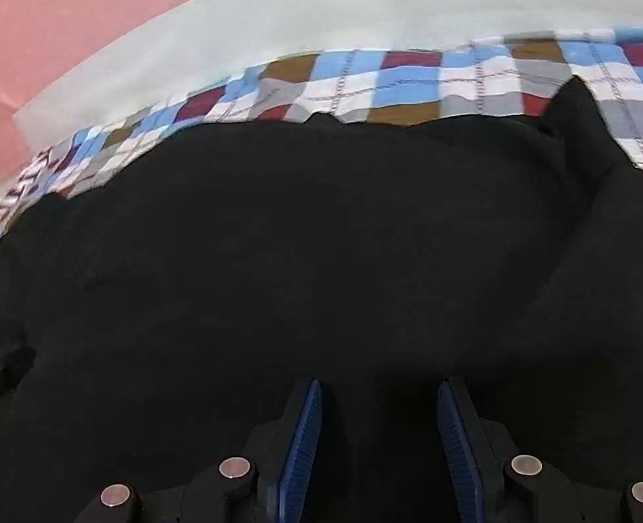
[request] Could you work out the distance between the spot at (541, 412) and the spot at (203, 191)?
(A) 18 centimetres
(B) 9 centimetres
(C) 5 centimetres
(D) 2 centimetres
[reply] A
[request] Along the viewing direction, how far away is the spot at (541, 412)?
(A) 17 centimetres
(B) 6 centimetres
(C) 10 centimetres
(D) 4 centimetres
[reply] C
[request] How far is the spot at (509, 377) from me, looking through this camera?
(A) 11 centimetres
(B) 19 centimetres
[reply] A
[request] is the spot at (307, 308) nearer to camera compared to the spot at (636, 63)
(A) Yes
(B) No
[reply] A
[request] Checking: how far is the spot at (308, 130) from my camera right now?
(A) 10 centimetres
(B) 21 centimetres
(C) 80 centimetres
(D) 41 centimetres
[reply] B
[request] What's the distance from my viewpoint to the spot at (368, 135)?
(A) 12 centimetres
(B) 5 centimetres
(C) 19 centimetres
(D) 8 centimetres
[reply] C
[request] What distance separates the spot at (203, 191) from the camera?
(A) 20 centimetres
(B) 8 centimetres
(C) 5 centimetres
(D) 12 centimetres
[reply] A
[request] Find the real distance, not the image one, between the spot at (509, 377) and the spot at (307, 308).
(A) 7 centimetres
(B) 13 centimetres
(C) 4 centimetres
[reply] A
